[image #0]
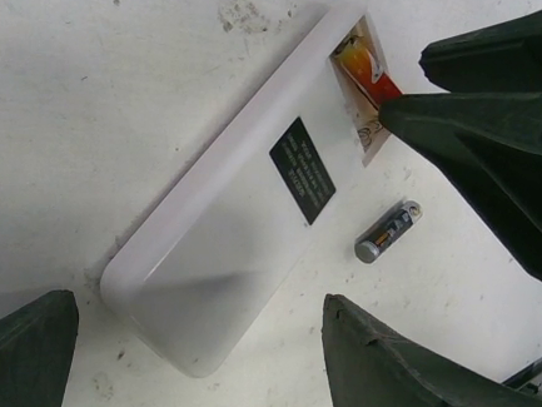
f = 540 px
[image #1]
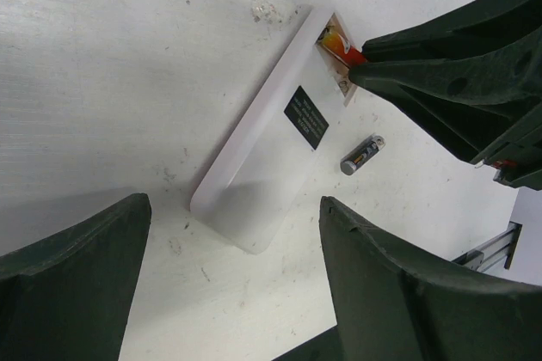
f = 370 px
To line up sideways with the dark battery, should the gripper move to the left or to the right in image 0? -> Right.
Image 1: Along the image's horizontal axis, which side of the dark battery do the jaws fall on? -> Left.
